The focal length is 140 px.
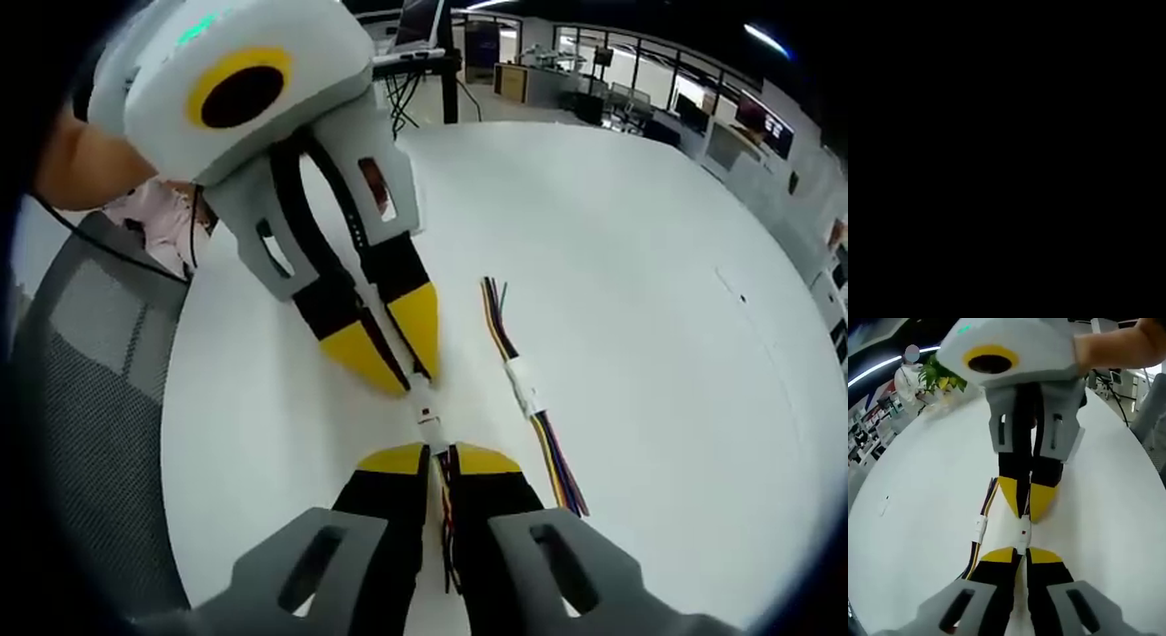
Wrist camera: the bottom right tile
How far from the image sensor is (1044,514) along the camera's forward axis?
149 millimetres

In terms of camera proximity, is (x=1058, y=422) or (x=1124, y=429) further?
(x=1124, y=429)

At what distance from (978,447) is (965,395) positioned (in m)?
0.450

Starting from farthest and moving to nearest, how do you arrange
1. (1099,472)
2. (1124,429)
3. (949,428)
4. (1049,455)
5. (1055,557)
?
(949,428) → (1124,429) → (1099,472) → (1049,455) → (1055,557)

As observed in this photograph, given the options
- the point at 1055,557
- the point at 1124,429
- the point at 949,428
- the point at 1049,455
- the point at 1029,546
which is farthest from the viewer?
the point at 949,428

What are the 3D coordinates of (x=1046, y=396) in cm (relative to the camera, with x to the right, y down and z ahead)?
(2.6, -5.6, 8.2)

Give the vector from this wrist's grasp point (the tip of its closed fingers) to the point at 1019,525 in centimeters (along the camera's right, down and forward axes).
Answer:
(0.1, -0.1, 2.7)

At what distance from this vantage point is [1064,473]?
0.178 meters

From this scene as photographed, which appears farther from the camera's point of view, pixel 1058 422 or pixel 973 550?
pixel 973 550

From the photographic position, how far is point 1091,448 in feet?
0.636

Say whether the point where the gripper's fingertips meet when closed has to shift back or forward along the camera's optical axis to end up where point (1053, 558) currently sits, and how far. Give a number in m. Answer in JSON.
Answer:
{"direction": "back", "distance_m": 0.045}

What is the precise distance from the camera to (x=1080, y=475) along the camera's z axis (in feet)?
0.552

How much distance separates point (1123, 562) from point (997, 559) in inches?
5.02

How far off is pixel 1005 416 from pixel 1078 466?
0.420ft

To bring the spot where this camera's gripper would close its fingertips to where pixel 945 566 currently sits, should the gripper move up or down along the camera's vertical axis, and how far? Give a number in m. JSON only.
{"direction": "down", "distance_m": 0.053}

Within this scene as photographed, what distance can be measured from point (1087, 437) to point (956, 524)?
0.254 meters

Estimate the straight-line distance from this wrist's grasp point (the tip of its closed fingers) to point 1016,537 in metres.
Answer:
0.021

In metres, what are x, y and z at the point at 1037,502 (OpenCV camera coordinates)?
(0.027, 0.023, 0.124)

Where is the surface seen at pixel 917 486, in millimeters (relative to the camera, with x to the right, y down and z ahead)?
(-192, 18, 256)

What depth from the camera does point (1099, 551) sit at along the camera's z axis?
10.3cm

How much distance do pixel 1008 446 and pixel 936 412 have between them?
0.668m

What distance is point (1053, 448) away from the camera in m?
0.098

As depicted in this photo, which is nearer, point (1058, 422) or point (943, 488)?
point (1058, 422)

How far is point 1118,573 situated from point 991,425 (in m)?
0.191

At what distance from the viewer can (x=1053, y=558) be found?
0.254 ft

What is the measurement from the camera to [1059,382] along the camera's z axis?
0.236 feet

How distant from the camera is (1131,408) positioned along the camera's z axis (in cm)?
168.4
